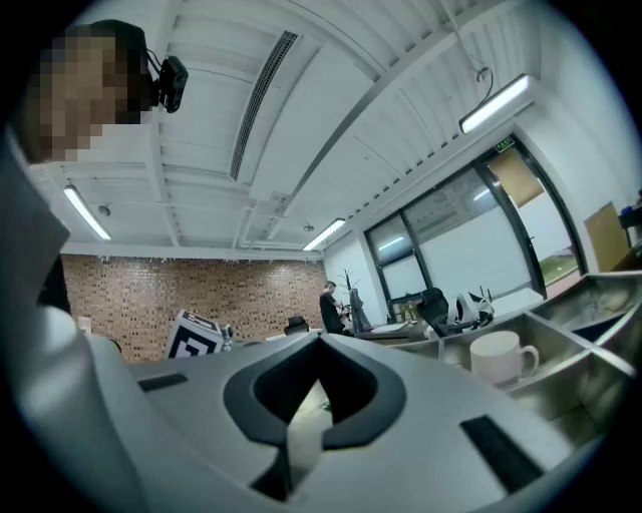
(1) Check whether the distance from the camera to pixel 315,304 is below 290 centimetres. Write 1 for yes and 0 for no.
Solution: 0
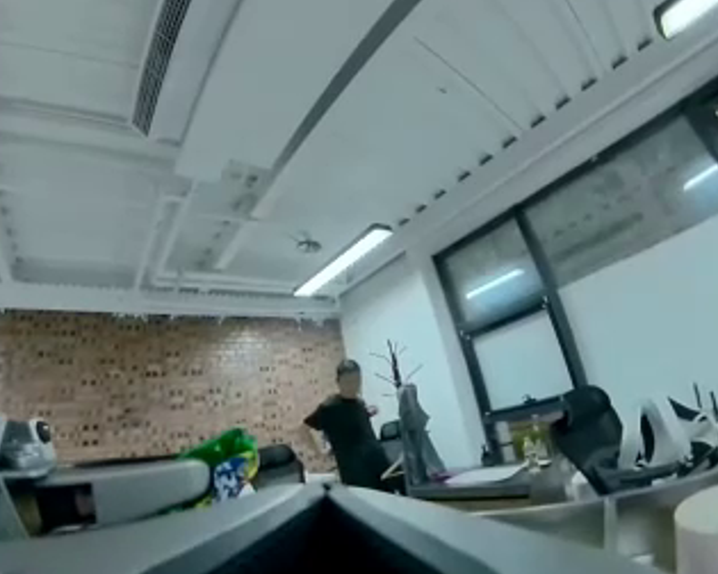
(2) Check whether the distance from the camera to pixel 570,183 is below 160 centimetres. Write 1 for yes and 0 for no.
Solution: 0
